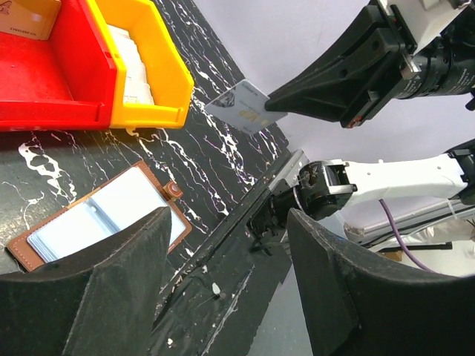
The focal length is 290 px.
<question>For the yellow bin at (168, 77) to come in line with the fixed gripper, does it have to move right?</question>
<answer>Yes.</answer>
<question>Look at the whitish credit card: is the yellow bin at (168, 77) to its left or its right in the photo?</question>
<answer>left</answer>
<question>Would the gripper's fingertips pass the yellow bin at (168, 77) on a forward move of 0.4 meters?</question>
<answer>Yes.</answer>
